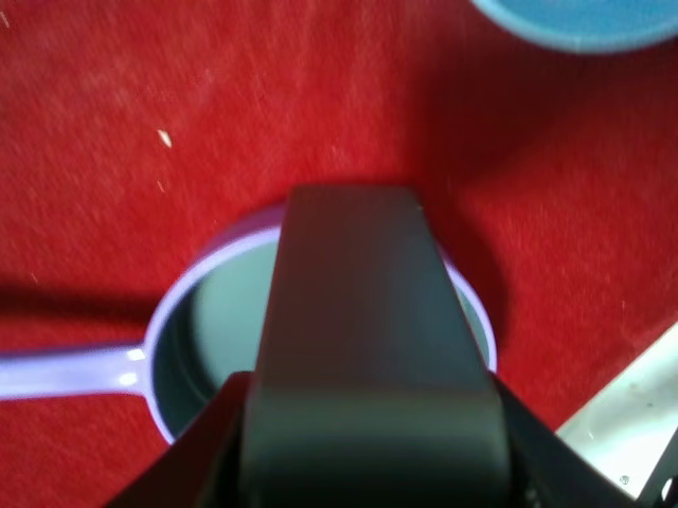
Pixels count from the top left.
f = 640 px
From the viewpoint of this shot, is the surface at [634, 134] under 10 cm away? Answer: no
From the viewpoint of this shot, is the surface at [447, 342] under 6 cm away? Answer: no
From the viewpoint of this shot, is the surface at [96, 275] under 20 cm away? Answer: no
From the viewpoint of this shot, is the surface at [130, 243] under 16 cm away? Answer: no
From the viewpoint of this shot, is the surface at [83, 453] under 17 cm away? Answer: no
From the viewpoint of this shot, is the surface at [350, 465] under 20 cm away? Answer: yes
